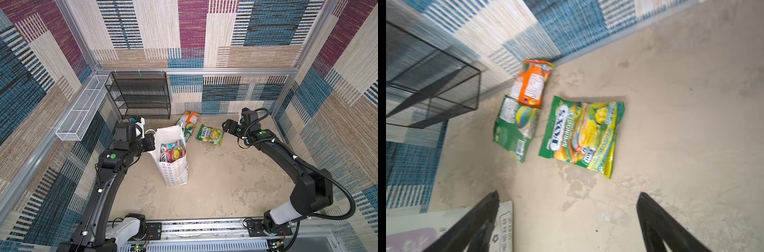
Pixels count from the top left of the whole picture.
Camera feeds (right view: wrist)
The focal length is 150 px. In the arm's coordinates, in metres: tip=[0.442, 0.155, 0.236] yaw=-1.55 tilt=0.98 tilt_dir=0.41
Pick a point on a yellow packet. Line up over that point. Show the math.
Yellow packet: pixel (581, 134)
Spot straight below the gripper: (626, 193)
Gap right in the image ≈ -0.063 m
Gap up in the image ≈ 0.097 m
Image right, in the arm's axes = (cos(yaw), sin(yaw)) = (cos(-1.55), sin(-1.55)) = (0.021, -1.000)
Image up, in the arm's axes = (-sin(yaw), cos(yaw)) = (1.000, 0.021)
Move = gap right × image right + gap up × image up = -0.063 × (0.021, -1.000) + 0.097 × (1.000, 0.021) = (0.096, 0.065) m
New position = tip + move = (0.442, 0.155) + (0.096, 0.065) = (0.538, 0.220) m
Distance to move = √(0.096² + 0.065²) = 0.116 m
Already lined up (within 0.02 m)? 0.116 ≥ 0.02, so no
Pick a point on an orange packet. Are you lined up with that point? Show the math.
Orange packet: pixel (532, 83)
Spot straight below the gripper: (626, 193)
Gap right in the image ≈ -0.198 m
Gap up in the image ≈ 0.252 m
Image right, in the arm's axes = (cos(yaw), sin(yaw)) = (cos(-1.55), sin(-1.55)) = (0.021, -1.000)
Image up, in the arm's axes = (-sin(yaw), cos(yaw)) = (1.000, 0.021)
Move = gap right × image right + gap up × image up = -0.198 × (0.021, -1.000) + 0.252 × (1.000, 0.021) = (0.248, 0.203) m
New position = tip + move = (0.442, 0.155) + (0.248, 0.203) = (0.690, 0.358) m
Distance to move = √(0.248² + 0.203²) = 0.320 m
Lined up (within 0.02 m)? 0.320 ≥ 0.02, so no
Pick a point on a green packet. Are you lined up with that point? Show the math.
Green packet: pixel (517, 128)
Spot straight below the gripper: (626, 193)
Gap right in the image ≈ -0.244 m
Gap up in the image ≈ 0.142 m
Image right, in the arm's axes = (cos(yaw), sin(yaw)) = (cos(-1.55), sin(-1.55)) = (0.021, -1.000)
Image up, in the arm's axes = (-sin(yaw), cos(yaw)) = (1.000, 0.021)
Move = gap right × image right + gap up × image up = -0.244 × (0.021, -1.000) + 0.142 × (1.000, 0.021) = (0.137, 0.247) m
New position = tip + move = (0.442, 0.155) + (0.137, 0.247) = (0.579, 0.402) m
Distance to move = √(0.137² + 0.247²) = 0.282 m
Lined up (within 0.02 m)? 0.282 ≥ 0.02, so no
